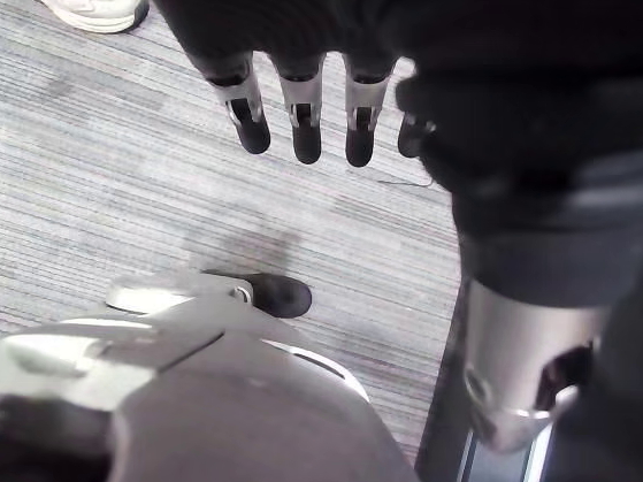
Operator: Along the viewing direction, how far away is point (376, 25)? Round it.
Robot: 6 cm.
Operator: Estimate depth: point (82, 481). Round it.
Robot: 7 cm.
Operator: Relative to the camera, is point (261, 384) nearer than point (280, 466)? (yes/no)
Robot: No.
Operator: i need the depth for point (191, 10)
Round it.
Robot: 8 cm.
Operator: In this picture, how far from the camera is point (215, 388)? Round it.
Robot: 12 cm.
